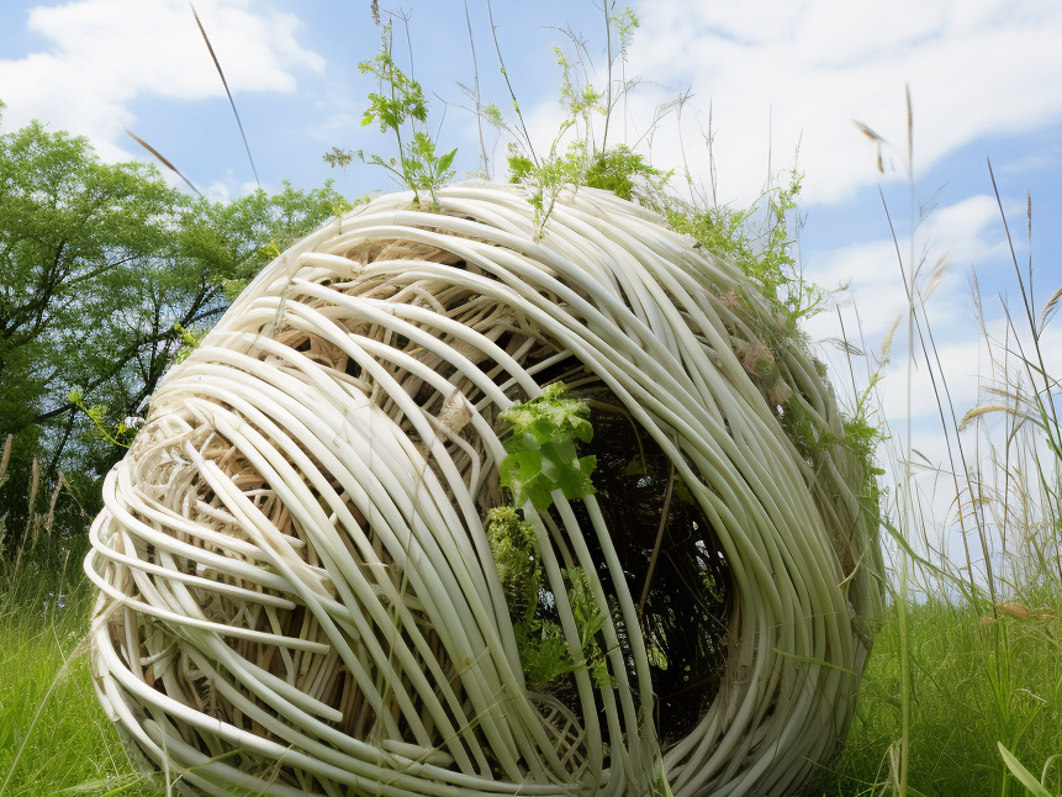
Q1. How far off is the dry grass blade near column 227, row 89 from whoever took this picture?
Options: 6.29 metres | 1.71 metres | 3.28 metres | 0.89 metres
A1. 1.71 metres

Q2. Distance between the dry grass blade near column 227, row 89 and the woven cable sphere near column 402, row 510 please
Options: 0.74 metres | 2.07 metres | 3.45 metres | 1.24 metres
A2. 0.74 metres

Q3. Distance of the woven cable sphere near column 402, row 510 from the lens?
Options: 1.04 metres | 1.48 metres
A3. 1.48 metres

